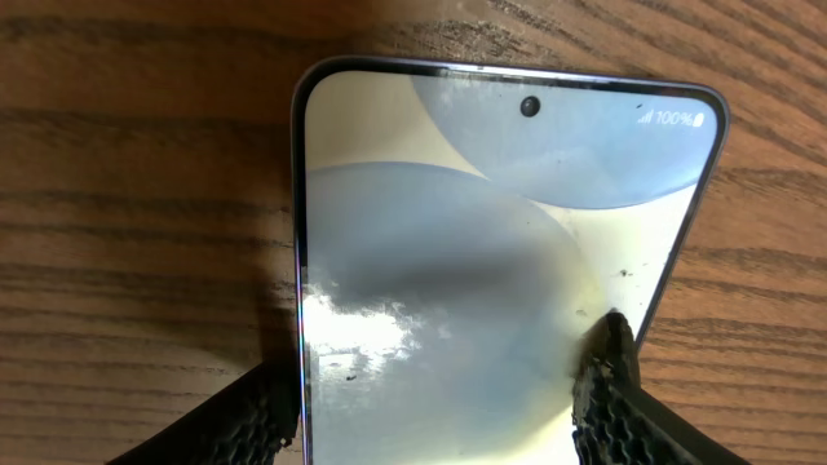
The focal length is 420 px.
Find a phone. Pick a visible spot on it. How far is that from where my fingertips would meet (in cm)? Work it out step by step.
Where the fingertips would meet: at (411, 382), depth ≈ 9.5 cm
Phone: at (498, 182), depth ≈ 7.9 cm
Forward = object depth − fingertip depth = 7.9 − 9.5 = -1.6 cm
Right of the fingertips ≈ 1.6 cm
Down from the fingertips ≈ -4.3 cm
Total distance = √(forward² + right² + down²) = √((-1.6)² + 1.6² + (-4.3)²) = 4.9 cm
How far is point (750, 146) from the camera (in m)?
0.09
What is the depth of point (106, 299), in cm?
8.2
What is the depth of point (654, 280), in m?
0.10
